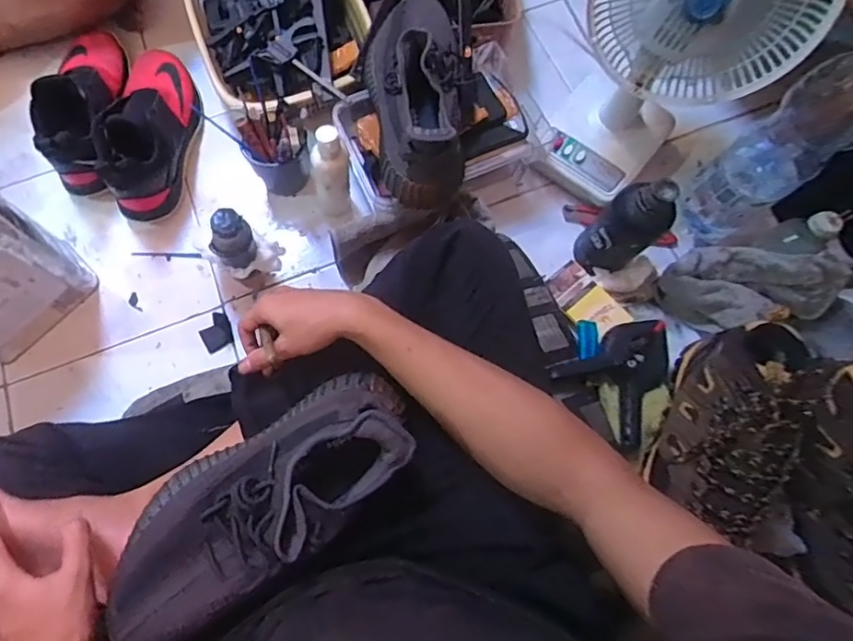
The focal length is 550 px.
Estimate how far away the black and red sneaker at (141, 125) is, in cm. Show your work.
Edge pixels: (170, 52), (125, 217)
Real size across the line of sight: about 24.2 cm
Apparent size = sqrt((170 - 125)^2 + (217 - 52)^2) = 171 px
Depth = focal length * real size / apparent size = 550 * 24.2 / 171 = 77.8 cm
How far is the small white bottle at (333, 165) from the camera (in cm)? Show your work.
Edge pixels: (327, 124), (334, 218)
Real size across the line of sight: about 12.1 cm
Apparent size = sqrt((334 - 327)^2 + (218 - 124)^2) = 94 px
Depth = focal length * real size / apparent size = 550 * 12.1 / 94 = 70.8 cm
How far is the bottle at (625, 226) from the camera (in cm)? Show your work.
Edge pixels: (582, 268), (676, 184)
Real size across the line of sight: about 14.8 cm
Apparent size = sqrt((676 - 582)^2 + (268 - 184)^2) = 126 px
Depth = focal length * real size / apparent size = 550 * 14.8 / 126 = 64.6 cm
